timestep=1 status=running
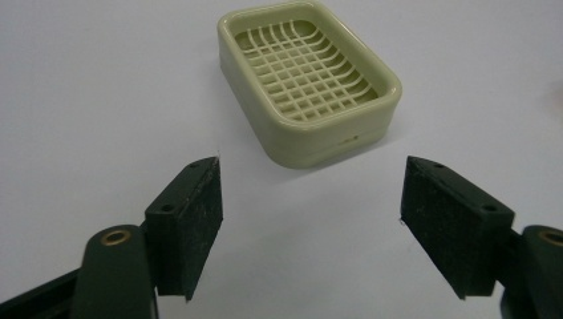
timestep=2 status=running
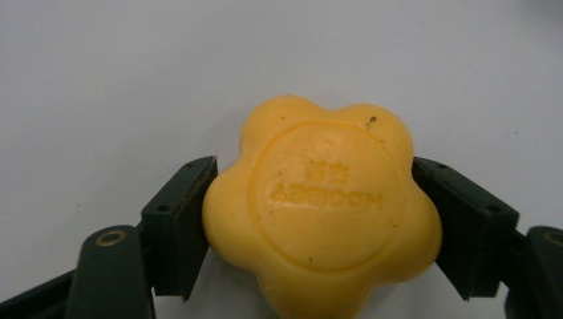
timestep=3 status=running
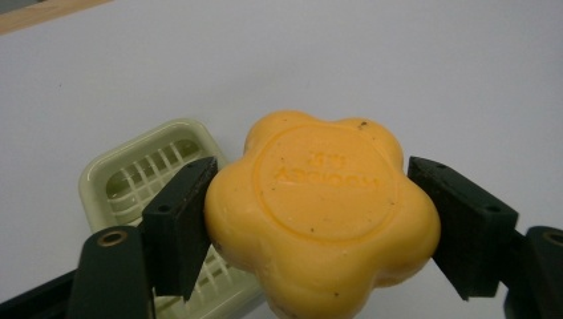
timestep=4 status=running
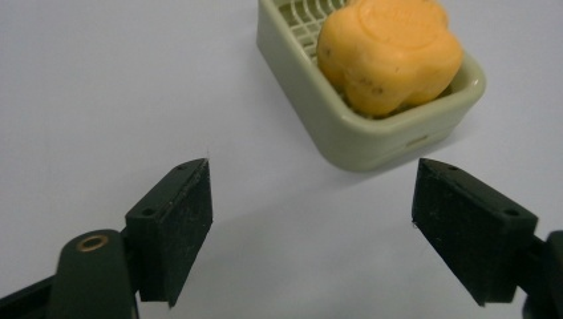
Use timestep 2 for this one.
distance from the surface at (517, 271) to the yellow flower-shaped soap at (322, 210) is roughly 1.8 in
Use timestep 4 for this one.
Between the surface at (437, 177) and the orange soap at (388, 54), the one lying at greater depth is the orange soap at (388, 54).
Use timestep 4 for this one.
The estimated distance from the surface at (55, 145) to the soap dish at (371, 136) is 6.3 in.
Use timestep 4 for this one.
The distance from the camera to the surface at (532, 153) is 6.3 in.
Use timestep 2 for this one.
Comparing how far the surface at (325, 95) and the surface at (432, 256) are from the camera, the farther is the surface at (325, 95).
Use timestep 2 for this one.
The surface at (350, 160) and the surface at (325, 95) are 2.4 in apart.
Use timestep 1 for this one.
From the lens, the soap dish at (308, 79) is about 7.6 in away.
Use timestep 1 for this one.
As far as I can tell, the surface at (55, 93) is 7.8 in from the camera.
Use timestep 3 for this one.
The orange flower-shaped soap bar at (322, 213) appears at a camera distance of 2.6 in.
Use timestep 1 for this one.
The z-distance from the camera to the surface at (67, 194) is 6.1 in.
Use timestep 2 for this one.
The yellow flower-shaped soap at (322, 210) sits 2.5 in from the camera.
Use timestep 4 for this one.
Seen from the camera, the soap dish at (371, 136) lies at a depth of 5.0 in.
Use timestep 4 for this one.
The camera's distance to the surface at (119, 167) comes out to 5.7 in.
